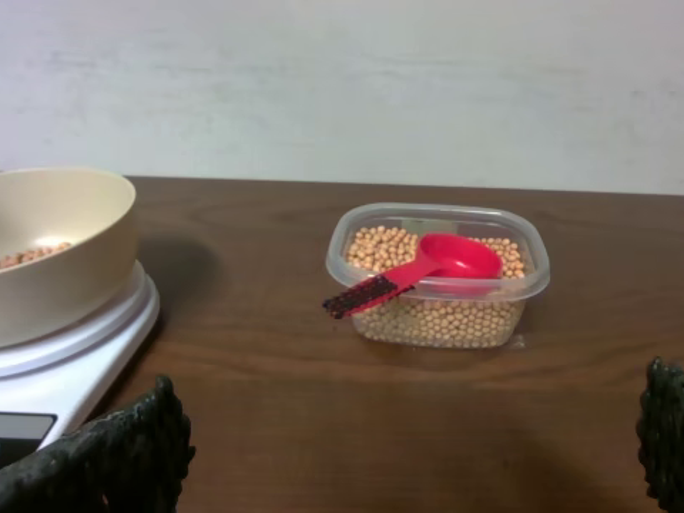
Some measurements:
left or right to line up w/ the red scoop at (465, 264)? right
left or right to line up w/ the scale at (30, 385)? left
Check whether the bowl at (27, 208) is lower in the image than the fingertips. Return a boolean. false
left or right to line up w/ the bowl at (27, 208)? left
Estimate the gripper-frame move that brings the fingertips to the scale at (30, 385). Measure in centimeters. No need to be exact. left by 23 centimeters; down by 12 centimeters; forward by 15 centimeters
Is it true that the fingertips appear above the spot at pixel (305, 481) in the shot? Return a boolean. true
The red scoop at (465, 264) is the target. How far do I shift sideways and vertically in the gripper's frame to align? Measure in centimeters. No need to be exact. right by 5 centimeters; down by 8 centimeters
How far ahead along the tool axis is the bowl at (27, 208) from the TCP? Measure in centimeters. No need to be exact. 27 centimeters
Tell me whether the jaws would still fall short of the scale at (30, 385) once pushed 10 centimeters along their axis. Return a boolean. true
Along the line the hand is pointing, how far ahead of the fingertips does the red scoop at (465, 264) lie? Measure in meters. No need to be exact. 0.24 meters
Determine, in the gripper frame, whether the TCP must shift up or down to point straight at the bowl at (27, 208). down
